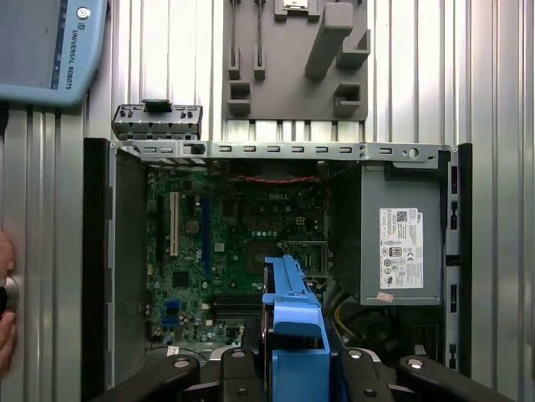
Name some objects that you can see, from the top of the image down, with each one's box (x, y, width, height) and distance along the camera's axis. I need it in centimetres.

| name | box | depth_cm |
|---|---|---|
| blue teach pendant tablet | [0, 0, 107, 107] | 43.9 |
| black plastic bracket | [305, 3, 49, 77] | 33.3 |
| black plastic bracket | [336, 30, 34, 41] | 44.6 |
| black plastic bracket | [254, 45, 12, 35] | 45.8 |
| black plastic bracket | [227, 46, 14, 34] | 44.8 |
| black plastic bracket | [227, 80, 24, 36] | 43.1 |
| black plastic bracket | [334, 83, 27, 35] | 45.8 |
| green computer motherboard | [145, 168, 183, 176] | 45.3 |

